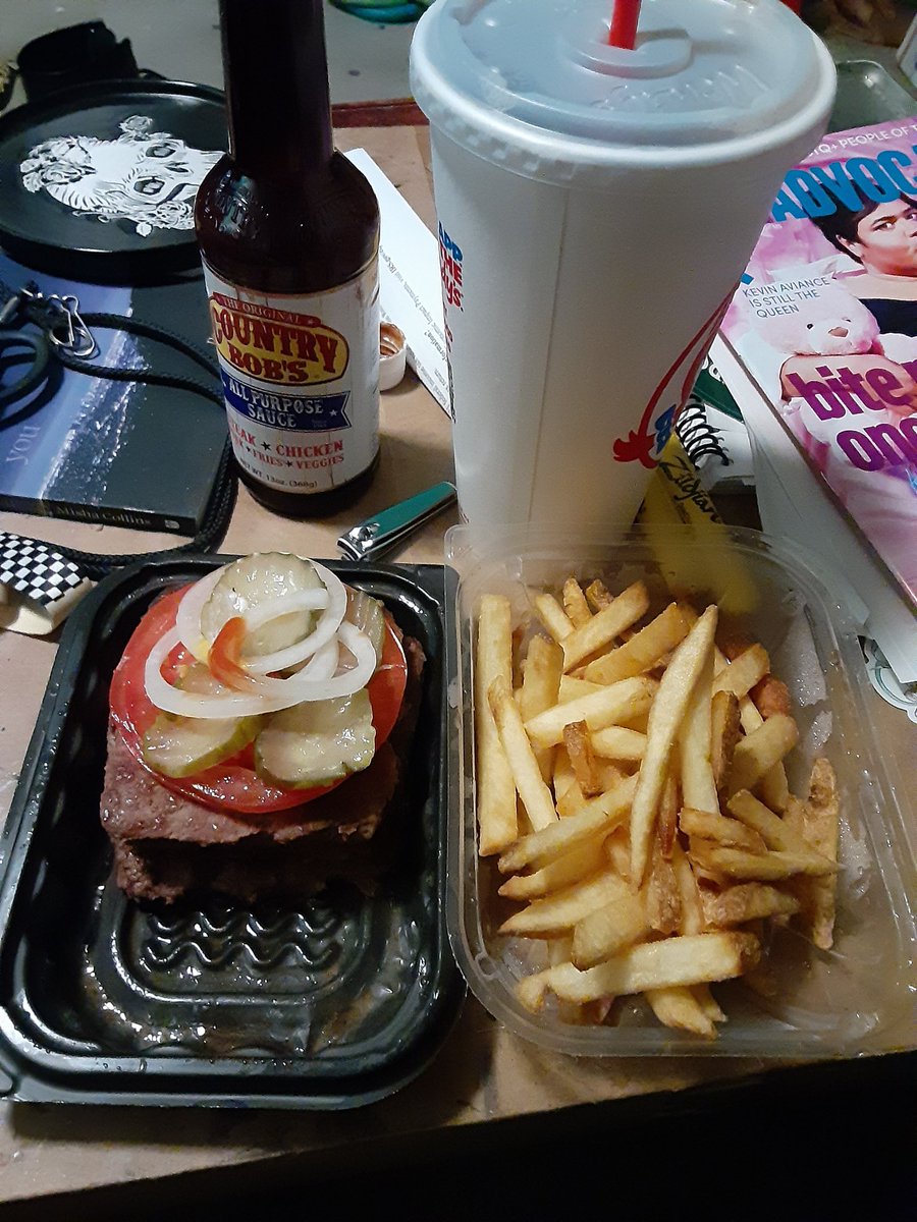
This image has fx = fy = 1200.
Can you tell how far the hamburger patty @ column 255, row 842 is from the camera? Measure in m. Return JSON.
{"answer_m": 0.346}
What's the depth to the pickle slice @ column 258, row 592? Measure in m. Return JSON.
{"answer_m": 0.364}
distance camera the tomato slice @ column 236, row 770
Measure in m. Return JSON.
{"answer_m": 0.350}
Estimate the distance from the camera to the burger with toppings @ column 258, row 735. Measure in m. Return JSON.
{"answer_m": 0.348}
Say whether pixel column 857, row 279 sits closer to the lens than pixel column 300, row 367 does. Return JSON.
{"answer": false}
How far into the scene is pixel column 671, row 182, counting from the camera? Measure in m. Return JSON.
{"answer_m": 0.296}
